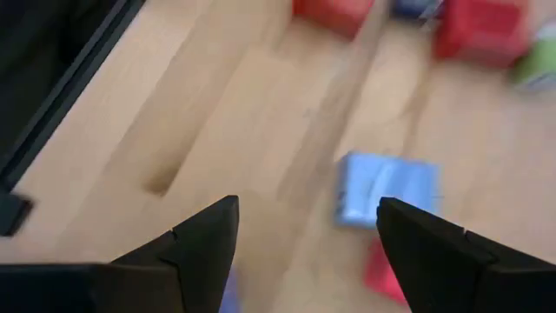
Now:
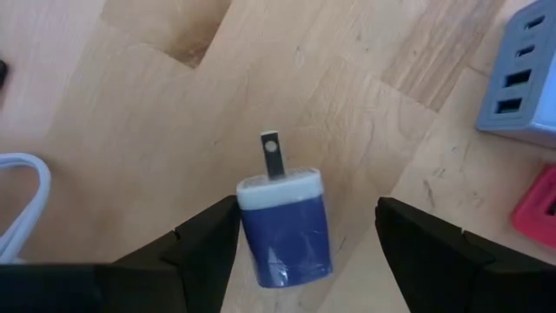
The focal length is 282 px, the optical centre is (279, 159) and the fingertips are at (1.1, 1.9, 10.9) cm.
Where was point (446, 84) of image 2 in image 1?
[313, 197]
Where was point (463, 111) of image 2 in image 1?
[324, 212]
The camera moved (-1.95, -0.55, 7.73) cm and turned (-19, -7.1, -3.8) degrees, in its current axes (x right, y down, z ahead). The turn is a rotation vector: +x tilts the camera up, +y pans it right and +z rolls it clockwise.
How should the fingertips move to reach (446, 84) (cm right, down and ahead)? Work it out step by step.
Match in image 1: (313, 197)
Lens distortion: small
With the camera's turn undone = (313, 197) rotated by (19, 7.1, 3.8) degrees = (350, 106)
Disparity in x = 350 - 446 = -96 px
Pixels from centre = 350 - 279 = 71 px
Depth = (focal length * move right - pixels from centre * move ahead) / disparity = (282 * (-1.95) - 71 * 7.73) / (-96) = (-549.9 - 548.83) / (-96) = -1098.73 / (-96) = 11.4 cm
Right of the camera = (x - centre x) * depth / focal length = (446 - 279) * 11.4 / 282 = 6.8 cm
Down from the camera = (y - centre y) * depth / focal length = (84 - 159) * 11.4 / 282 = -3.0 cm
From the fingertips = (right, down, depth) - fingertips = (6.8, -3.0, 11.4) - (1.1, 1.9, 10.9) = (5.7, -4.9, 0.5) cm
Between the fingers? no
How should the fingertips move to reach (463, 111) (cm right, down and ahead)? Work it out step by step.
Match in image 1: (324, 212)
Lens distortion: small
With the camera's turn undone = (324, 212) rotated by (19, 7.1, 3.8) degrees = (360, 122)
Disparity in x = 360 - 463 = -103 px
Pixels from centre = 360 - 279 = 81 px
Depth = (focal length * move right - pixels from centre * move ahead) / disparity = (282 * (-1.95) - 81 * 7.73) / (-103) = (-549.9 - 626.13) / (-103) = -1176.03 / (-103) = 11.4 cm
Right of the camera = (x - centre x) * depth / focal length = (463 - 279) * 11.4 / 282 = 7.4 cm
Down from the camera = (y - centre y) * depth / focal length = (111 - 159) * 11.4 / 282 = -1.9 cm
From the fingertips = (right, down, depth) - fingertips = (7.4, -1.9, 11.4) - (1.1, 1.9, 10.9) = (6.3, -3.8, 0.5) cm
Between the fingers? no
